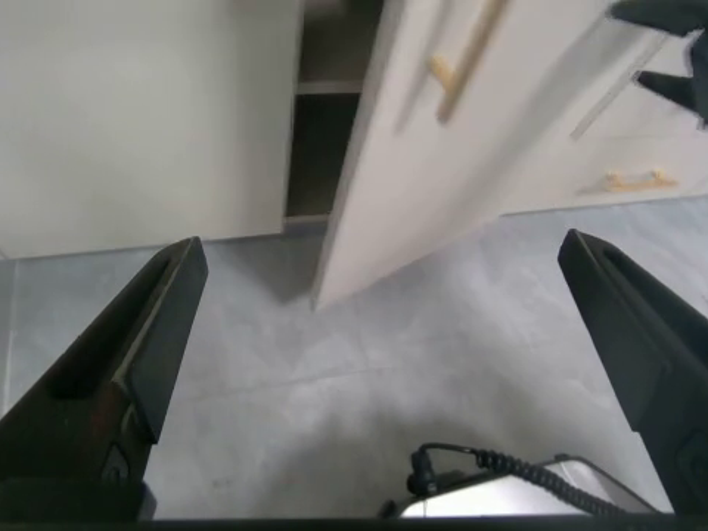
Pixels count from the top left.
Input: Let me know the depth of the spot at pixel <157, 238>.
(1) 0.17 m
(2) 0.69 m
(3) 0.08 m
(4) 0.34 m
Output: (2)
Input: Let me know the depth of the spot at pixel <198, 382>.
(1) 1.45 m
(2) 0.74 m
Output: (2)
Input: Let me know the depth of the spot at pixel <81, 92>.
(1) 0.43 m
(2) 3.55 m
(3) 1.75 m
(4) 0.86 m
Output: (1)
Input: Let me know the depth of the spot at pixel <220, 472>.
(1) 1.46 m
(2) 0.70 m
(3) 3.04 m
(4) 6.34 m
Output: (2)
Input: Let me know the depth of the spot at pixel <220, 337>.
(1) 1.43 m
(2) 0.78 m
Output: (2)
